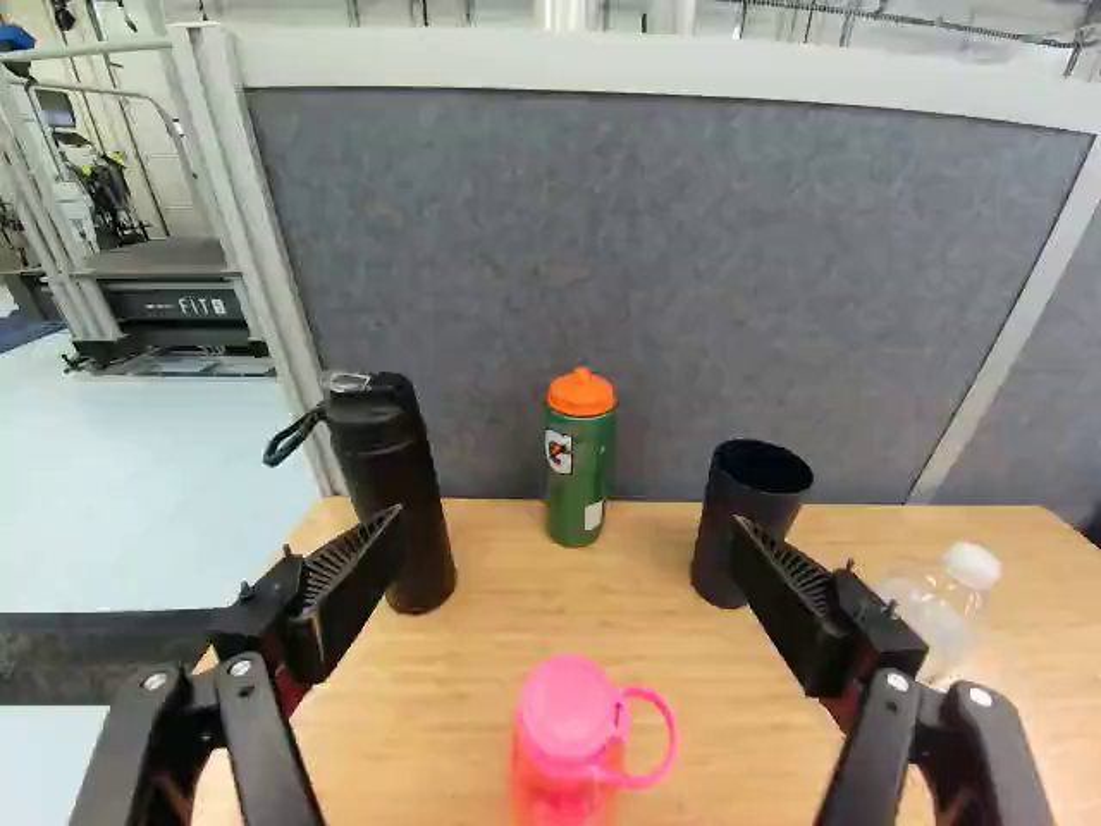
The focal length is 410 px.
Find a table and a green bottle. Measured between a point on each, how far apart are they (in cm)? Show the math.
Table: pixel (465, 689), depth ≈ 36.8 cm
Green bottle: pixel (580, 465), depth ≈ 44.2 cm
Difference in the image plane ≈ 22.2 cm
Depth difference = 44.2 − 36.8 = 7.4 cm
Distance = √(difference in the image plane² + depth difference²) = √(22.2² + 7.4²) = 23.4 cm
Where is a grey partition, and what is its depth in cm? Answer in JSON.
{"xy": [688, 276], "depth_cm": 45.3}
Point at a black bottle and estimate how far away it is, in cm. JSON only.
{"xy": [393, 491], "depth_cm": 34.2}
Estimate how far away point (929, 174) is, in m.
0.405
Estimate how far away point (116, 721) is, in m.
0.087
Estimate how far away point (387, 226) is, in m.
0.421
